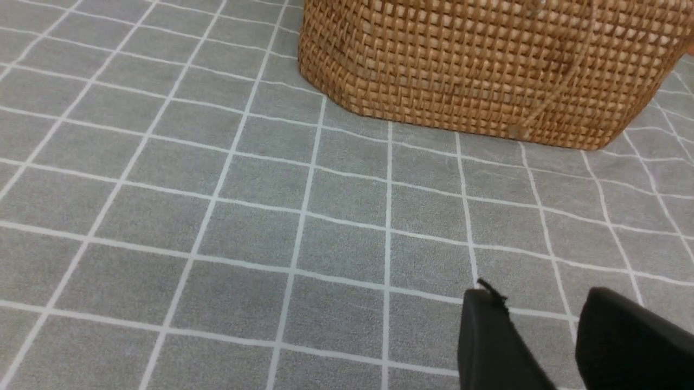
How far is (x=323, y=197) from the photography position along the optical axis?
275 millimetres

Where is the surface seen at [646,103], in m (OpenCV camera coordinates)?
(0.205, -0.068, 0.341)

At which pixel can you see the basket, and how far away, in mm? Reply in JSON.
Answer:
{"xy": [488, 71], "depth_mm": 311}

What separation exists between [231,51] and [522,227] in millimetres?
237

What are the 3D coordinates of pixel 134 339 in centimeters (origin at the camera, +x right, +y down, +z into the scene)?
(-8.7, 5.6, 19.9)

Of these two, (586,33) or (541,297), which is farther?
(586,33)

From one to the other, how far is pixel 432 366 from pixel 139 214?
0.158 metres

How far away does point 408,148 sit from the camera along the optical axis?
322 millimetres

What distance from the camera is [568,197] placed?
319mm

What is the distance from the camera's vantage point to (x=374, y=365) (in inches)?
8.34

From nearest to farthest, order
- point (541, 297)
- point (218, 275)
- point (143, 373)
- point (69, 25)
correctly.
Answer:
1. point (143, 373)
2. point (218, 275)
3. point (541, 297)
4. point (69, 25)

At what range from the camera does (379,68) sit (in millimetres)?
310

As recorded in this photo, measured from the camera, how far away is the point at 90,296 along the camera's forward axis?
0.208m

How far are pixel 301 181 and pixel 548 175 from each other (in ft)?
0.556

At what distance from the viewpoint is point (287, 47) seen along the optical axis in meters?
0.377

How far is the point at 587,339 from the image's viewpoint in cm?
11.4

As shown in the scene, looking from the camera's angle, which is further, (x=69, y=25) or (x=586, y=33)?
(x=69, y=25)

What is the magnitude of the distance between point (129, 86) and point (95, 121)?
0.040 m
